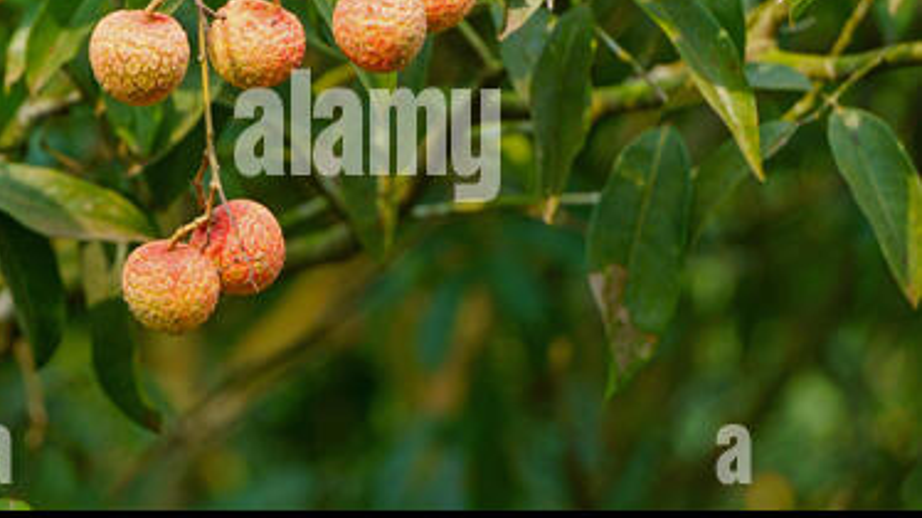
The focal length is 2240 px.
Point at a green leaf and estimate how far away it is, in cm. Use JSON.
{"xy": [639, 247], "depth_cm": 84.2}
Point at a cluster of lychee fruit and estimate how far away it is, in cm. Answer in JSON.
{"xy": [245, 62], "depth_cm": 64.7}
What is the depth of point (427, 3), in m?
0.659
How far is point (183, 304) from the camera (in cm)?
65.7
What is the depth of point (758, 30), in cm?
101.2
